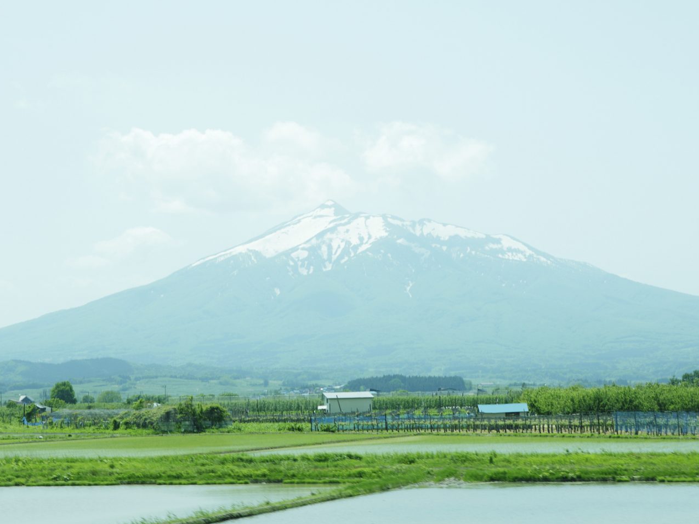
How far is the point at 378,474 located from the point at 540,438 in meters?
23.6

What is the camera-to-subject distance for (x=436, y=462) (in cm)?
3437

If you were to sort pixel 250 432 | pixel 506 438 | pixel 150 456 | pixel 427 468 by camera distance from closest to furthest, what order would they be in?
pixel 427 468
pixel 150 456
pixel 506 438
pixel 250 432

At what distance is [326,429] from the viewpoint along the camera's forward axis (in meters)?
67.1

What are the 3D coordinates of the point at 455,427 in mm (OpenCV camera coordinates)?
(7208, 11190, 67673)

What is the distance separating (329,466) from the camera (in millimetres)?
33703

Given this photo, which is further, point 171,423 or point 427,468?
point 171,423

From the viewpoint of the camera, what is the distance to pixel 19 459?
1547 inches

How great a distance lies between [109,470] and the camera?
111 ft

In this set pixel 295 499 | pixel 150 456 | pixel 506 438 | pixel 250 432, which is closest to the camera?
pixel 295 499

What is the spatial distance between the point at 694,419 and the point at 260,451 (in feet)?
87.4

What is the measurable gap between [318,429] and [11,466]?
33.7 metres

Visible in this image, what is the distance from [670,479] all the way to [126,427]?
4877 centimetres

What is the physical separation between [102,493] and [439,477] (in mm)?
10078

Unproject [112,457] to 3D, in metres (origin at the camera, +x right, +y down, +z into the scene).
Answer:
(-9.68, 8.01, 41.07)

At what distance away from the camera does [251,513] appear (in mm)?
24179

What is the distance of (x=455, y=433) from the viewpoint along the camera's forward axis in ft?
205

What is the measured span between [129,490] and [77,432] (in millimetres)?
41785

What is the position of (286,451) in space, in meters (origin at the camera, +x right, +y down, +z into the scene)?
(-2.74, 8.27, 43.67)

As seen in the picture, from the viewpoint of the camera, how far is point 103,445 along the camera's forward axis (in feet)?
171

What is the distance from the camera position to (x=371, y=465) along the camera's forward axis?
3356 cm

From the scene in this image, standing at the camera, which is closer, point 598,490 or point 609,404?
point 598,490

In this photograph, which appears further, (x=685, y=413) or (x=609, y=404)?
(x=609, y=404)
